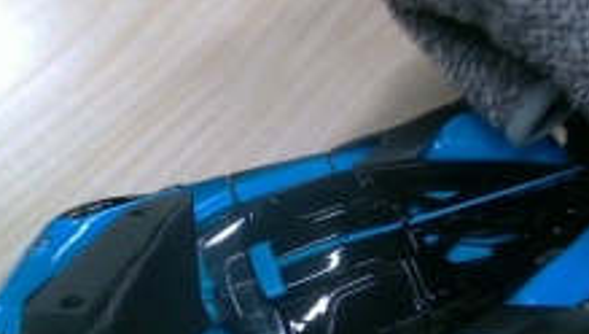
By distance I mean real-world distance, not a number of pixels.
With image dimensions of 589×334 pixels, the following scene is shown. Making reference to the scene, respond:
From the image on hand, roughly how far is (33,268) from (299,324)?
0.051m

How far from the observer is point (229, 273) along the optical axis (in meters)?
0.117

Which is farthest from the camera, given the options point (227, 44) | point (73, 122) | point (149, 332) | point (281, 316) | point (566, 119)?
point (227, 44)

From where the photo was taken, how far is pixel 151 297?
0.270ft

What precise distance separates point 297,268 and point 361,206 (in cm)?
1.9

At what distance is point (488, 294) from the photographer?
115mm

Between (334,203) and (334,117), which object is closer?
(334,203)

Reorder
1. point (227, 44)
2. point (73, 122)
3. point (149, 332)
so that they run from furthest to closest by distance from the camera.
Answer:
point (227, 44), point (73, 122), point (149, 332)

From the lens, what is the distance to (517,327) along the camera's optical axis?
113 mm

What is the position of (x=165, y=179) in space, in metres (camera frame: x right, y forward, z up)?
(-0.035, 0.166, -0.004)

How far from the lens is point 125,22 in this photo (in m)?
0.202

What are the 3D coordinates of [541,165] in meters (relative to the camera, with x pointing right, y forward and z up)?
(0.057, 0.131, 0.000)

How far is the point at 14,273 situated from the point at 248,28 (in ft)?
0.384

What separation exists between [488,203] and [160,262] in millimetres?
73

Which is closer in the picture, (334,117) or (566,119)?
(566,119)

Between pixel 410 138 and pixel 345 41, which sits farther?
pixel 345 41

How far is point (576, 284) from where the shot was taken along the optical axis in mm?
116

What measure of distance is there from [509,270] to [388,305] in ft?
0.090

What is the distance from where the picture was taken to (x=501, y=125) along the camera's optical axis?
5.28 inches

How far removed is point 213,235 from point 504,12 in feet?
0.250

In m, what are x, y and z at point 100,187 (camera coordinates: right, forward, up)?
(-0.052, 0.164, -0.006)

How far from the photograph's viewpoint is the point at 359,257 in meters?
0.115

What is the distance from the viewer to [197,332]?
112 mm
